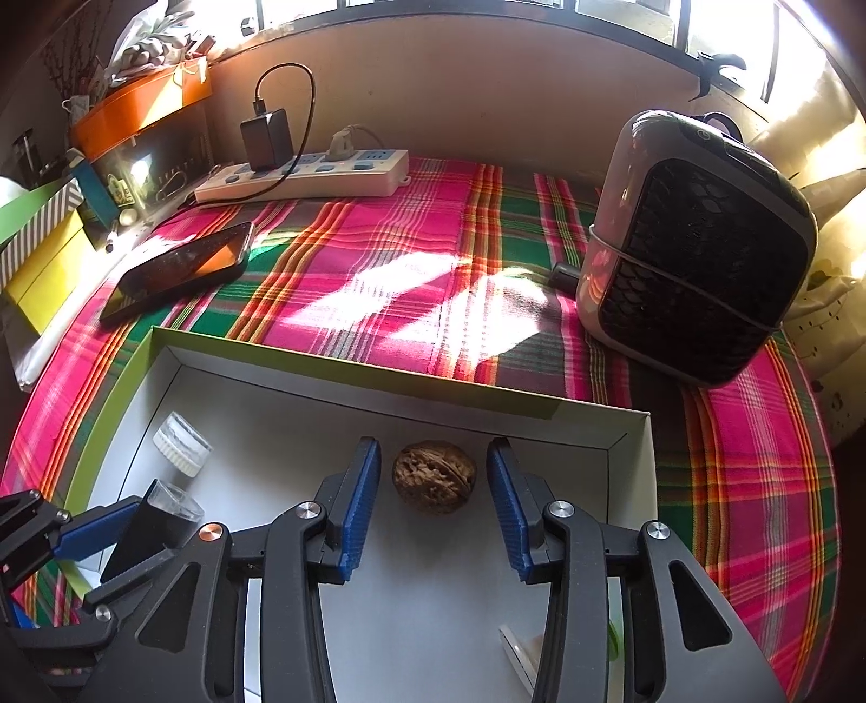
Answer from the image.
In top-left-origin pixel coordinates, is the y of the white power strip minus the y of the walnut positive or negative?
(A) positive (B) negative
B
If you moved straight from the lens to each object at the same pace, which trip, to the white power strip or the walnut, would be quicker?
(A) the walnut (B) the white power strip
A
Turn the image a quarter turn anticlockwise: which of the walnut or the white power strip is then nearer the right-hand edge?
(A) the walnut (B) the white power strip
A
